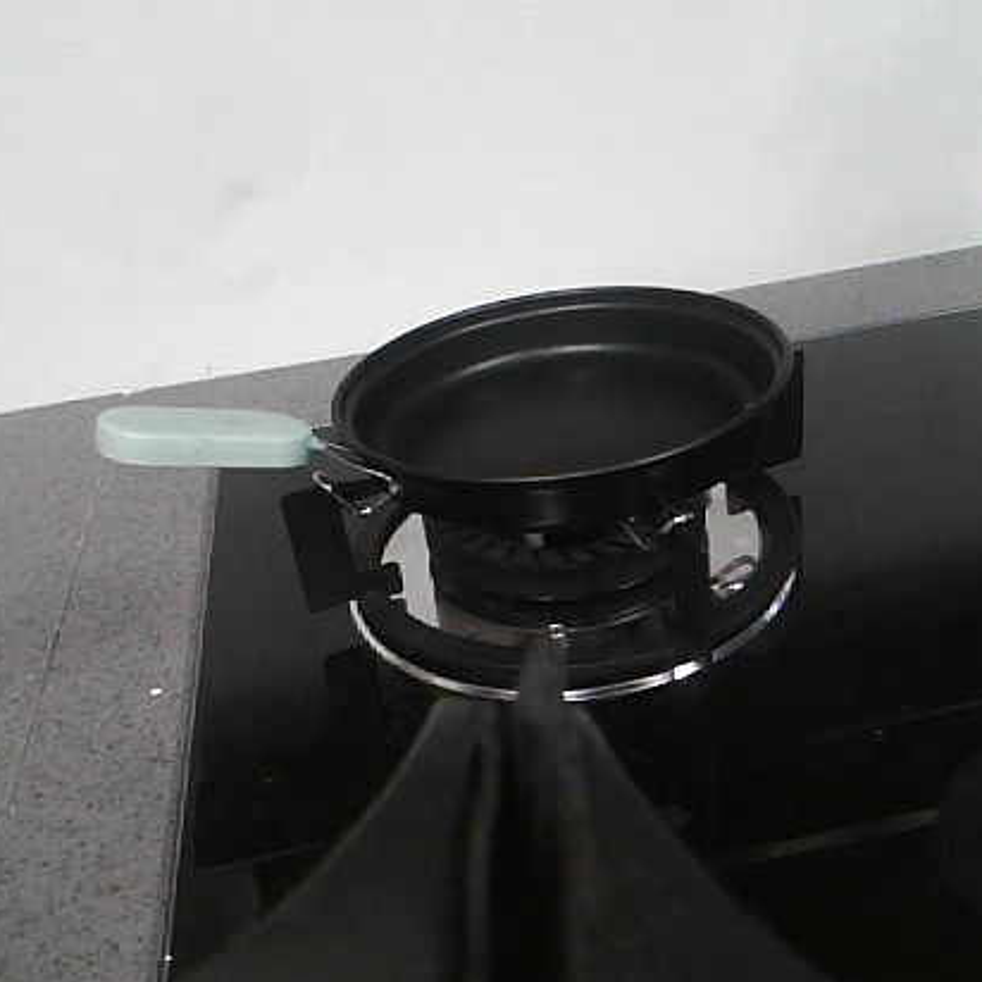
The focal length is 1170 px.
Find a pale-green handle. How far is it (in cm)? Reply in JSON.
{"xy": [134, 434], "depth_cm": 34.4}
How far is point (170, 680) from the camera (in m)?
0.440
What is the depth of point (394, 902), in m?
0.078
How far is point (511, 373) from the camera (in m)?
0.481
